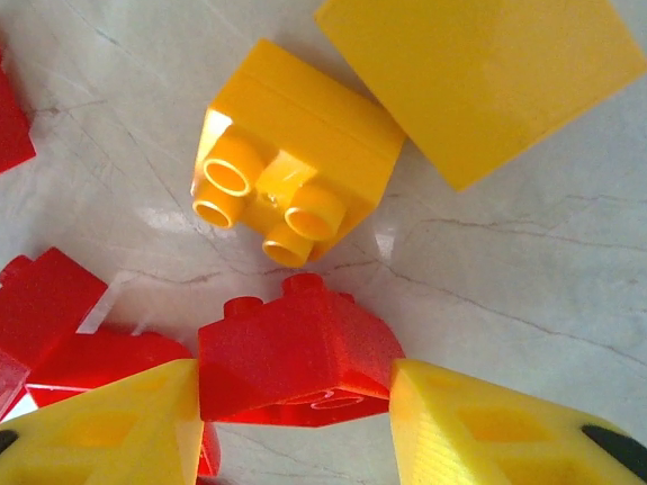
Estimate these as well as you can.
(1) In this photo, is the yellow lego at (487, 45) on the left or the right side of the gripper?
Solution: Right.
(2) To bring the red lego at (302, 360) to the yellow lego at (487, 45), should the robot move it toward the left or the right side of the image?
Solution: Right.
(3) Moving the yellow lego at (487, 45) toward the red lego at (302, 360): up or down, as seen in the picture?
Solution: Down.
